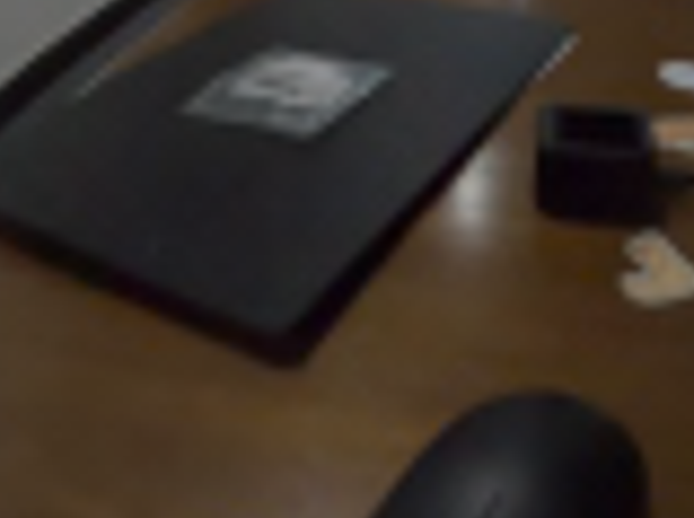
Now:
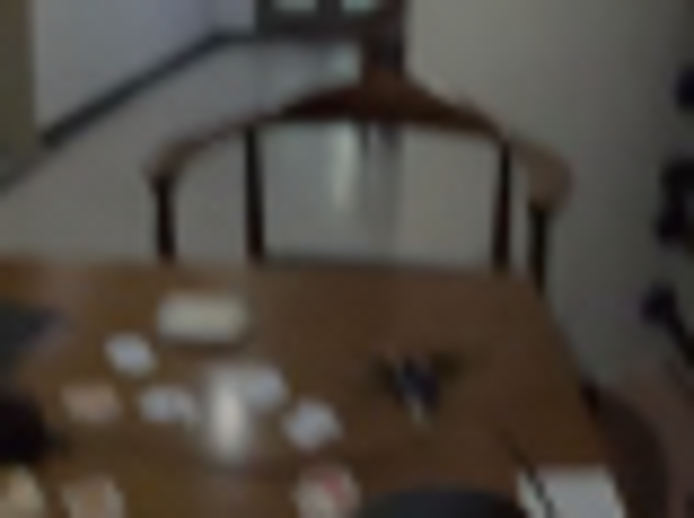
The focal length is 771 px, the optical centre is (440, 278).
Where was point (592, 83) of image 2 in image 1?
out of view
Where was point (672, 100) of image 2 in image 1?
out of view
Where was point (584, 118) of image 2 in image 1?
out of view
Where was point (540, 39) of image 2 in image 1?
out of view
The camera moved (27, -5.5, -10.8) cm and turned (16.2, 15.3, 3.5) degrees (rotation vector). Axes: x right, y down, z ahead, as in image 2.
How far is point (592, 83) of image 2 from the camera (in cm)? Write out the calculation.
Match in image 1: out of view, so can't triangulate
Estimated depth ≈ 150.5 cm
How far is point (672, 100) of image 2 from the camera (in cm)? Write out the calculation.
Match in image 1: out of view, so can't triangulate
Estimated depth ≈ 151.5 cm
